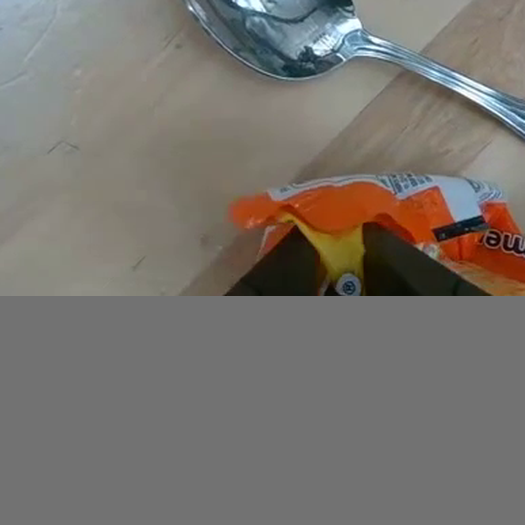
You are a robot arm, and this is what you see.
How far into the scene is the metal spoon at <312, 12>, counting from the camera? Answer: Roughly 4.5 in.
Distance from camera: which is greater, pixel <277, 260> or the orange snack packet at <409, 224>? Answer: The farther one is the orange snack packet at <409, 224>.
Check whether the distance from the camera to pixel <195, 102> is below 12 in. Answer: yes
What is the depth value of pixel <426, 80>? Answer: The camera is 5.7 in from pixel <426, 80>.
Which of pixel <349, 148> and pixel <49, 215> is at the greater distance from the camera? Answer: I'd go with pixel <349, 148>.
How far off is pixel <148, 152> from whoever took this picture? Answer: Maybe 4.8 in.
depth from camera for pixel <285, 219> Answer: Maybe 3.9 in.
